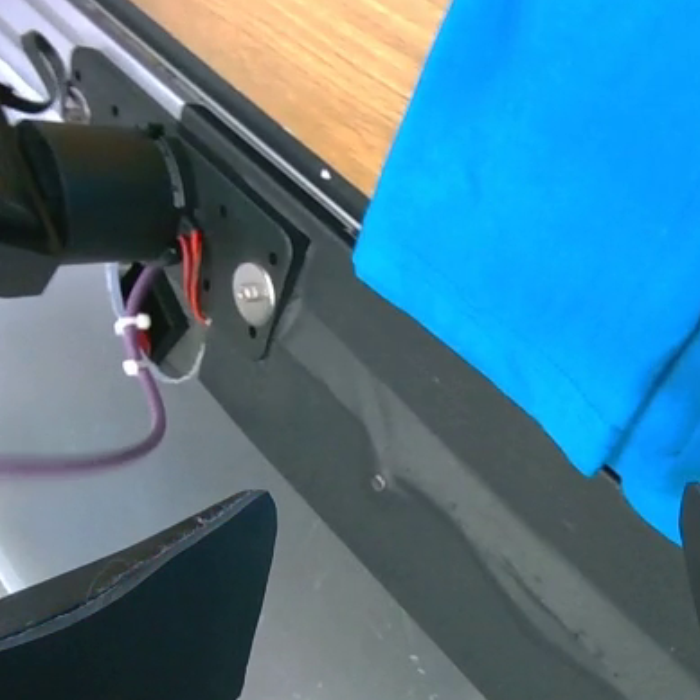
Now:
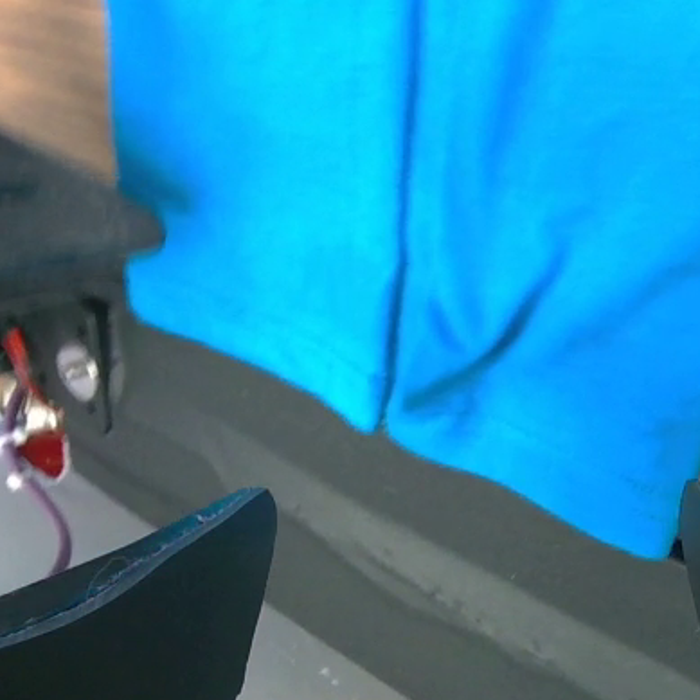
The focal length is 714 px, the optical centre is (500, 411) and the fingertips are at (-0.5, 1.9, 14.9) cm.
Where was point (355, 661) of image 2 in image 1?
[454, 661]
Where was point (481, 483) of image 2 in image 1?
[680, 557]
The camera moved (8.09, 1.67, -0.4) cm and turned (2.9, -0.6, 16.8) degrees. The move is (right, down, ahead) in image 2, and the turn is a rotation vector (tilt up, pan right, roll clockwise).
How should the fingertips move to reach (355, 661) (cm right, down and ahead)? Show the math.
Match in image 1: (454, 661)
Lens distortion: small
Corrected for the turn = (454, 661) rotated by (-2.9, 0.6, -16.8) degrees = (542, 703)
Shift in x = 542 - 355 = 187 px
Pixels from centre = 542 - 500 = 42 px
Depth = (focal length * move right - pixels from centre * move ahead) / shift = (714 * 8.09 - 42 * (-0.4)) / 187 = (5776.26 - (-16.8)) / 187 = 5793.06 / 187 = 31.0 cm
Right of the camera = (x - centre x) * depth / focal length = (355 - 500) * 31.0 / 714 = -6.3 cm
Down from the camera = (y - centre y) * depth / focal length = (661 - 411) * 31.0 / 714 = 10.9 cm
From the fingertips = (right, down, depth) - fingertips = (-6.3, 10.9, 31.0) - (-0.5, 1.9, 14.9) = (-5.8, 9.0, 16.1) cm
Between the fingers? no
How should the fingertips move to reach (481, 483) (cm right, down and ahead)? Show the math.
Match in image 1: (680, 557)
Lens distortion: small
Corrected for the turn = (680, 557) rotated by (-2.9, 0.6, -16.8) degrees = (730, 535)
Shift in x = 730 - 481 = 249 px
Pixels from centre = 730 - 500 = 230 px
Depth = (focal length * move right - pixels from centre * move ahead) / shift = (714 * 8.09 - 230 * (-0.4)) / 249 = (5776.26 - (-92)) / 249 = 5868.26 / 249 = 23.6 cm
Right of the camera = (x - centre x) * depth / focal length = (481 - 500) * 23.6 / 714 = -0.6 cm
Down from the camera = (y - centre y) * depth / focal length = (483 - 411) * 23.6 / 714 = 2.4 cm
From the fingertips = (right, down, depth) - fingertips = (-0.6, 2.4, 23.6) - (-0.5, 1.9, 14.9) = (-0.1, 0.5, 8.7) cm
Between the fingers? no
